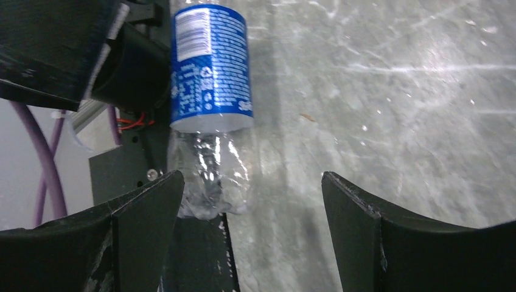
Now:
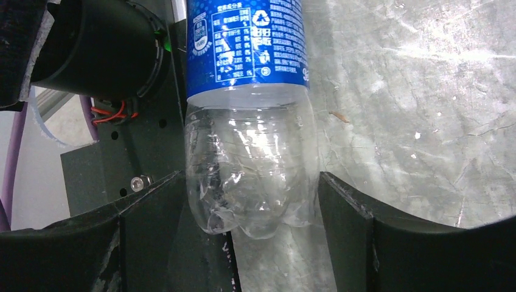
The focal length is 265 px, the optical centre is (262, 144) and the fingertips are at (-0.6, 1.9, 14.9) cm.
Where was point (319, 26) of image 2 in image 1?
[290, 52]
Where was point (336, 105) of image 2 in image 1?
[305, 109]
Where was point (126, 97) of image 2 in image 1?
[145, 109]
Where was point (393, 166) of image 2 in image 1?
[348, 152]
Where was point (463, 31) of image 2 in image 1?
[391, 53]
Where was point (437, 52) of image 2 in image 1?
[374, 68]
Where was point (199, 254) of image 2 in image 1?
[201, 234]
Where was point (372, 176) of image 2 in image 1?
[333, 160]
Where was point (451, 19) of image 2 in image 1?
[382, 45]
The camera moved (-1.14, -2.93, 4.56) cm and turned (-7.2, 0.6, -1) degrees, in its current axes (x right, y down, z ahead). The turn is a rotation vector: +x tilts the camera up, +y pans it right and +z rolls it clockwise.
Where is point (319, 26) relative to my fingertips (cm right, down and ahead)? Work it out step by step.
In image 1: (290, 52)
Lens distortion: small
Corrected for the turn = (290, 52) rotated by (7.2, -0.6, 1) degrees = (291, 13)
Disparity in x = 291 − 319 = -28 px
Pixels from centre = 291 − 262 = 29 px
Depth = (focal length × move right − pixels from centre × move ahead) ÷ disparity = (265 × (-1.14) − 29 × 4.56) ÷ (-28) = (-302.1 − 132.24) ÷ (-28) = -434.34 ÷ (-28) = 15.5 cm
Right of the camera = (x − centre x) × depth ÷ focal length = (319 − 262) × 15.5 ÷ 265 = 3.3 cm
Down from the camera = (y − centre y) × depth ÷ focal length = (26 − 144) × 15.5 ÷ 265 = -6.9 cm
From the fingertips = (right, down, depth) − fingertips = (3.3, -6.9, 15.5) − (-0.6, 1.9, 14.9) = (3.9, -8.8, 0.6) cm
Between the fingers? no
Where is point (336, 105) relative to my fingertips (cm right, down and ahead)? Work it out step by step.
In image 1: (305, 109)
Lens distortion: small
Corrected for the turn = (305, 109) rotated by (7.2, -0.6, 1) degrees = (304, 75)
Disparity in x = 304 − 336 = -32 px
Pixels from centre = 304 − 262 = 42 px
Depth = (focal length × move right − pixels from centre × move ahead) ÷ disparity = (265 × (-1.14) − 42 × 4.56) ÷ (-32) = (-302.1 − 191.52) ÷ (-32) = -493.62 ÷ (-32) = 15.4 cm
Right of the camera = (x − centre x) × depth ÷ focal length = (336 − 262) × 15.4 ÷ 265 = 4.3 cm
Down from the camera = (y − centre y) × depth ÷ focal length = (105 − 144) × 15.4 ÷ 265 = -2.3 cm
From the fingertips = (right, down, depth) − fingertips = (4.3, -2.3, 15.4) − (-0.6, 1.9, 14.9) = (4.9, -4.2, 0.5) cm
Between the fingers? no
